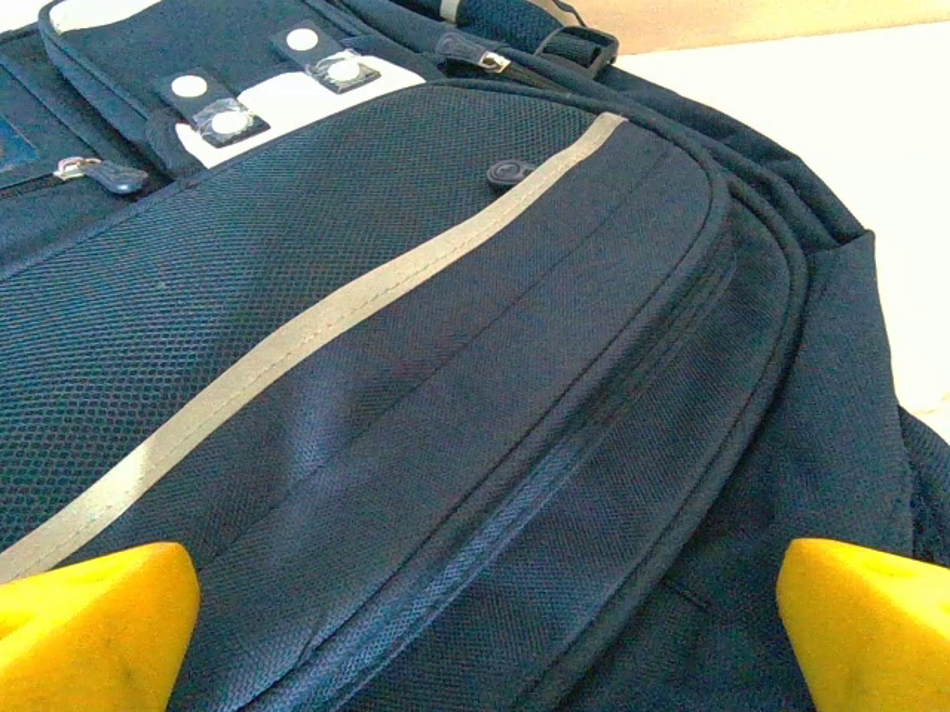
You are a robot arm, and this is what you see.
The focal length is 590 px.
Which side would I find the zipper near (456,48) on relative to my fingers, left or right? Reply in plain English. With respect to the fingers, the zipper near (456,48) is located on the left.
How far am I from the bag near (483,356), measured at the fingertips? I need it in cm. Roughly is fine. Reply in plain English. Distance from the claw tips to the bag near (483,356) is estimated at 6 centimetres.
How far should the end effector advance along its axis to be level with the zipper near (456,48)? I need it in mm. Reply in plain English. Counting only the direction the gripper points, the zipper near (456,48) is ahead of the jaw tips by 232 millimetres.
